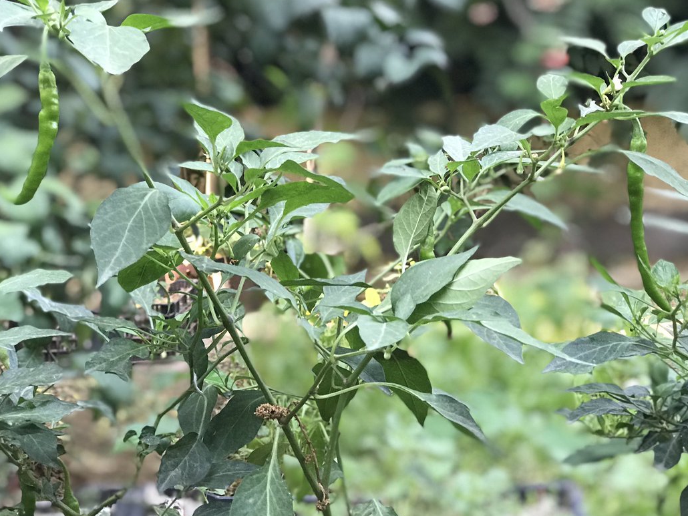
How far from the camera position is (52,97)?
45cm

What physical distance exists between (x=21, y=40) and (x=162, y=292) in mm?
1347

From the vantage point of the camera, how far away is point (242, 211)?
62 centimetres

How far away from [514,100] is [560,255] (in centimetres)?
84

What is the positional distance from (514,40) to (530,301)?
1353 mm

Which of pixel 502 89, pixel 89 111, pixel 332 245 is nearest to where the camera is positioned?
pixel 332 245

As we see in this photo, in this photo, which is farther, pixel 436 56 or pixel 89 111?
pixel 89 111

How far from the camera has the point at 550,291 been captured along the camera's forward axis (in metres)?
2.95

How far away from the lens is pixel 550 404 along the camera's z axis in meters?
2.12

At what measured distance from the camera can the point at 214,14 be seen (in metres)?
2.02

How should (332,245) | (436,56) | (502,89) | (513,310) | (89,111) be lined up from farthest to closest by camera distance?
(502,89) > (89,111) > (436,56) > (332,245) > (513,310)

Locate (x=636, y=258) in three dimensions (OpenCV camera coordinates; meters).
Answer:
(0.20, 0.00, 0.54)

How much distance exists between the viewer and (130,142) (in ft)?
1.41

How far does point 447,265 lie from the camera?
0.45 m

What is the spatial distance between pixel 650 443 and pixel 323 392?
26 centimetres

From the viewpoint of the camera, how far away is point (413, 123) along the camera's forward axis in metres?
3.05

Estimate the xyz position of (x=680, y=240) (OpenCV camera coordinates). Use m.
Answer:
(1.57, -0.08, 3.62)

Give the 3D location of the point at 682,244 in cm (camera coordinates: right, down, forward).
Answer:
(157, -6, 359)

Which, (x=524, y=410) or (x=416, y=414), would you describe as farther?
(x=524, y=410)

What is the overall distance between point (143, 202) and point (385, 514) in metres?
0.28

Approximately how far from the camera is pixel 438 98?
320cm

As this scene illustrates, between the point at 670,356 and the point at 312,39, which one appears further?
the point at 312,39

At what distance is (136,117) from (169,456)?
1.62m
